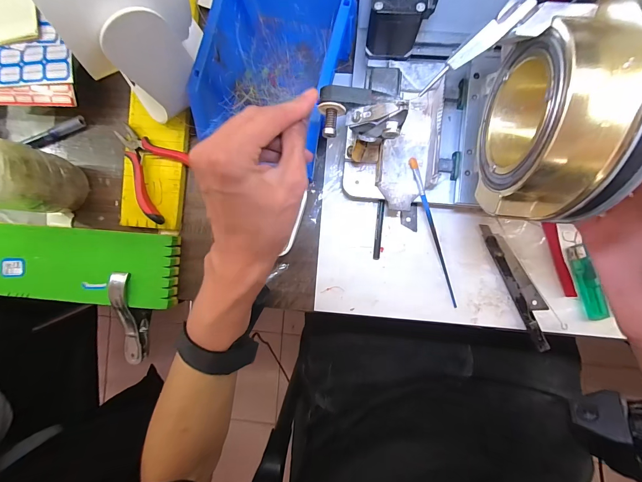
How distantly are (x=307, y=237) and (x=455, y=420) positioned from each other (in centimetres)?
30.9

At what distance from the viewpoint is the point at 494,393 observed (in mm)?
414

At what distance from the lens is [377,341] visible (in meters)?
0.450

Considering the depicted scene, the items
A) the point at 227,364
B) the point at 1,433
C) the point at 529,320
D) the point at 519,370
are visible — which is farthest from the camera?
the point at 1,433

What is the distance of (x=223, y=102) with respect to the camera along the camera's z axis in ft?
0.995

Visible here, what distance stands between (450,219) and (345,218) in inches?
4.46

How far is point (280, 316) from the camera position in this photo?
102.1 centimetres

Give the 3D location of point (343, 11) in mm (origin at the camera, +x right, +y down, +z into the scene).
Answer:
(19, -197, 263)

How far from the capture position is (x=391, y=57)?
0.932 feet

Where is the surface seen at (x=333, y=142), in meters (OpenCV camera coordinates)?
(0.014, -0.108, 0.337)

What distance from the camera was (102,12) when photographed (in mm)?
201

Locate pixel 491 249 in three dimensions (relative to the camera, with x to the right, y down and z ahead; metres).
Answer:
(0.181, 0.009, 0.325)

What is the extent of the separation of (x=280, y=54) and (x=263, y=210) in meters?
0.220

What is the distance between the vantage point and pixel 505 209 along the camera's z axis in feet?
0.644

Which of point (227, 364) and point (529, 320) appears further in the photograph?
point (529, 320)

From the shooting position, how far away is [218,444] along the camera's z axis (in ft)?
0.971

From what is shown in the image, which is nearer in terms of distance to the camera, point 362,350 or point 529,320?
point 529,320

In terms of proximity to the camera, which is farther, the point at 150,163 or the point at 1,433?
the point at 1,433

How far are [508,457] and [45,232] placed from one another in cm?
60.1

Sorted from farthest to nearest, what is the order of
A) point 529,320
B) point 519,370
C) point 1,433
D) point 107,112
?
point 1,433 > point 519,370 > point 107,112 > point 529,320

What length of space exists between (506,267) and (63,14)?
0.413 meters

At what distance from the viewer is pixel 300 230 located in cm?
34.1

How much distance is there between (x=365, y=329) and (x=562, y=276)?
0.814ft
